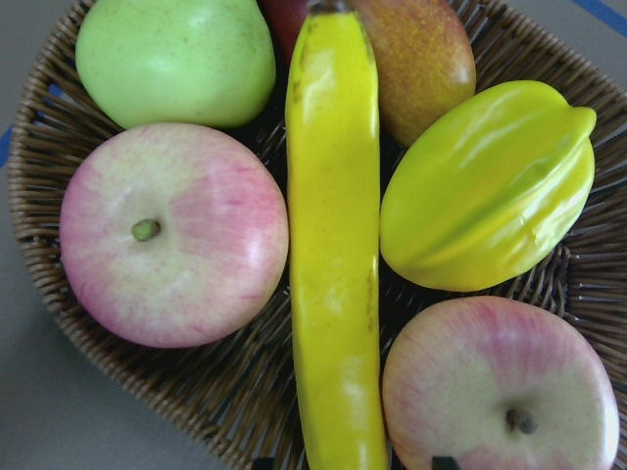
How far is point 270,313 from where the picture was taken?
22 centimetres
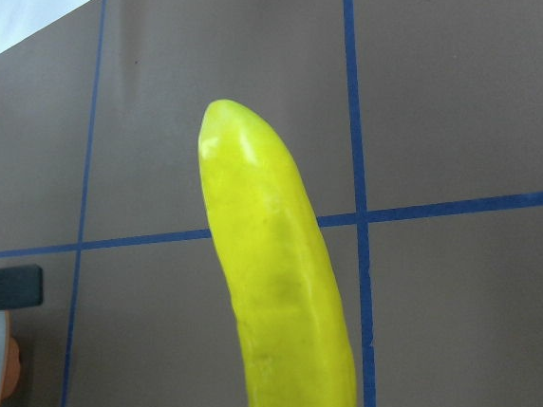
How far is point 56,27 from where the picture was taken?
79 centimetres
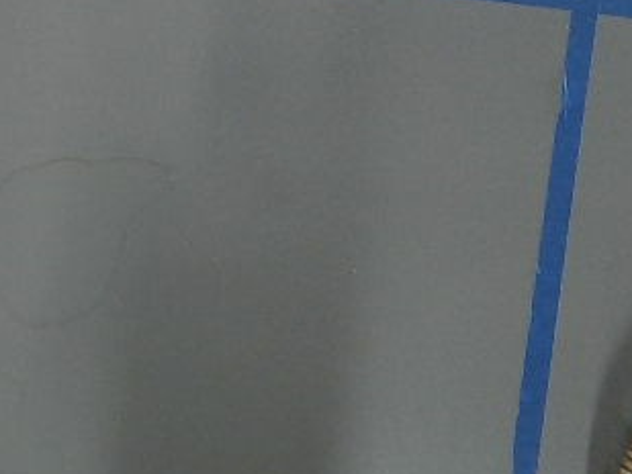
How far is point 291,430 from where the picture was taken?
38 centimetres
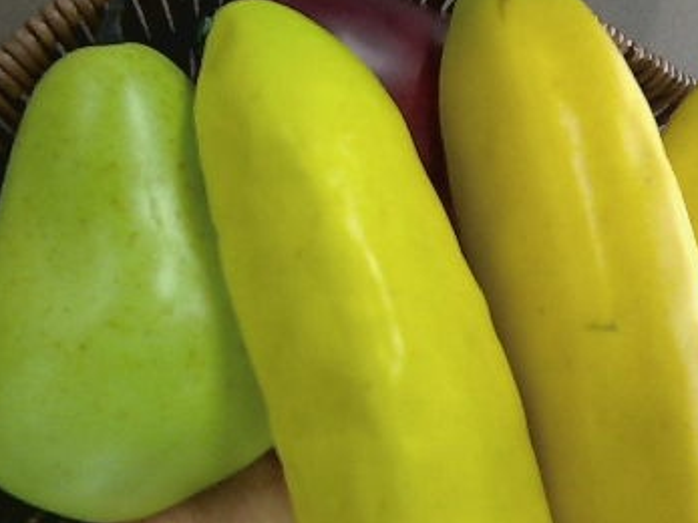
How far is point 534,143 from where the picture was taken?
17 centimetres
